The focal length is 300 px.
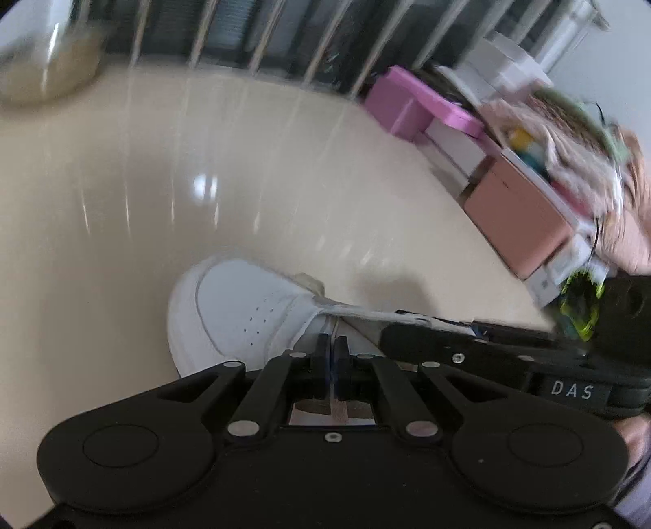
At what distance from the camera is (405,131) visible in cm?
57.7

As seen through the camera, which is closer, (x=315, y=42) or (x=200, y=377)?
(x=200, y=377)

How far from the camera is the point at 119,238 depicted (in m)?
0.180

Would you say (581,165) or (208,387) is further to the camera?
(581,165)

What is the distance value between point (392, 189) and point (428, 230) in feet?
0.247

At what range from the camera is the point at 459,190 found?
49.2cm

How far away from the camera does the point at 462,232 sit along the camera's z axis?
0.389 metres

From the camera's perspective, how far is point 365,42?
1.754ft

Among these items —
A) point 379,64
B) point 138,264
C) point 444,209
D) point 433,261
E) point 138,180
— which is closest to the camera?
point 138,264

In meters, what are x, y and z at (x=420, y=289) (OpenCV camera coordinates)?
(0.081, 0.019, 0.274)

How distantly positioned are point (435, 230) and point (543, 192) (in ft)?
0.633

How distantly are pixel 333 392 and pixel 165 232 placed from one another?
176 millimetres

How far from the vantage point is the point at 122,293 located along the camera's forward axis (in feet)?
0.519

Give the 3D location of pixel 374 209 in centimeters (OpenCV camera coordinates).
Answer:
(4.5, -6.7, 33.1)

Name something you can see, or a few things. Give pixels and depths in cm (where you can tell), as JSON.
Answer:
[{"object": "flat white lace", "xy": [358, 312]}, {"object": "white sneaker", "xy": [248, 309], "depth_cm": 14.1}]

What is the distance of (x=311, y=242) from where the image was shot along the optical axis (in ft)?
0.841

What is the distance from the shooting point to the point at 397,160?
0.460 m

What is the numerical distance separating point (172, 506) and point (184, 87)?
51.4 centimetres
